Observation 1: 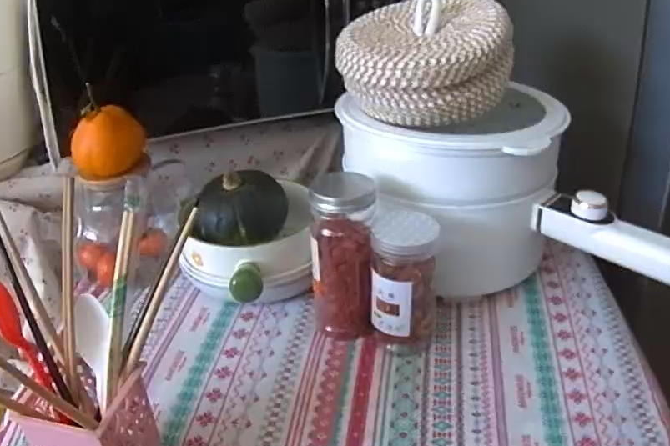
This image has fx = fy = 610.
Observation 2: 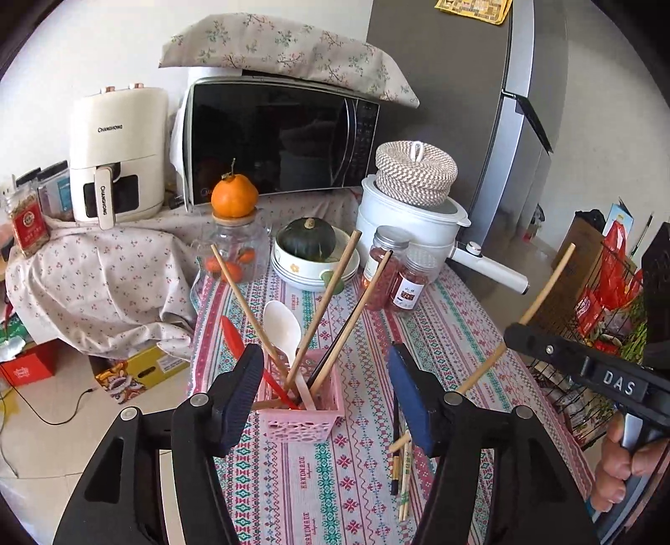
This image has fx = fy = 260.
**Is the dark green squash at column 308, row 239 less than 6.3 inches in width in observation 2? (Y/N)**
Y

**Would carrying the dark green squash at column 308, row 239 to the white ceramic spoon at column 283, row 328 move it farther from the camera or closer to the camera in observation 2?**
closer

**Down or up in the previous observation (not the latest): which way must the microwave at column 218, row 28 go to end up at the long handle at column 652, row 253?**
down

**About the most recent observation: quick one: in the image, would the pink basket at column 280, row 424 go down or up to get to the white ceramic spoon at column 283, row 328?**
up

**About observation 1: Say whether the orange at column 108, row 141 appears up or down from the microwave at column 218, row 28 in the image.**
down

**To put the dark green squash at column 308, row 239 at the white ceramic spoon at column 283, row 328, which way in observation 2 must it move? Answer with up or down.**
down

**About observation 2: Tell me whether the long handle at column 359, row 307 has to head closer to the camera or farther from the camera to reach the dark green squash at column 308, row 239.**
farther

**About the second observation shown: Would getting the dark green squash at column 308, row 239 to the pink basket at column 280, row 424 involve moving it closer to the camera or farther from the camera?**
closer

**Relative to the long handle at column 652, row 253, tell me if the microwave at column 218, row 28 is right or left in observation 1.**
left

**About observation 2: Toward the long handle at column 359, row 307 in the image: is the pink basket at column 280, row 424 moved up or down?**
up

